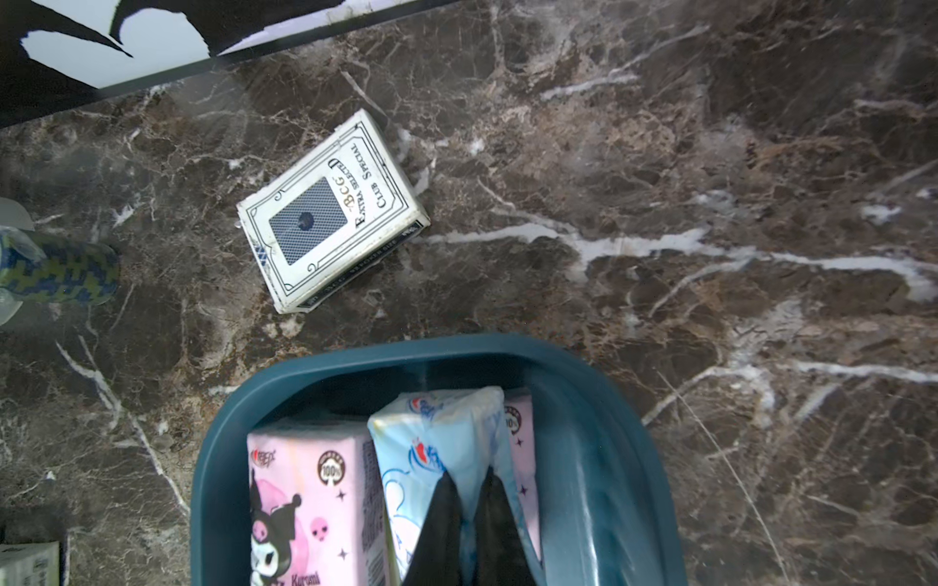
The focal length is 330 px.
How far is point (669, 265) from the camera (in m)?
0.158
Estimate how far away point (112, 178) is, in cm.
23.9
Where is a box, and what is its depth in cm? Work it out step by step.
Pixel: (337, 212)
Edges: (258, 265), (397, 165)
Size in pixels = sqrt((397 - 258)^2 + (265 - 165)^2) = 171 px
True size ≈ 9.3 cm
Depth = focal length * true size / size in pixels = 330 * 9.3 / 171 = 17.9 cm
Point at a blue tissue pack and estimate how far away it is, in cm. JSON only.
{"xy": [437, 432], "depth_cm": 10.3}
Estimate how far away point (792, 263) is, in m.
0.147
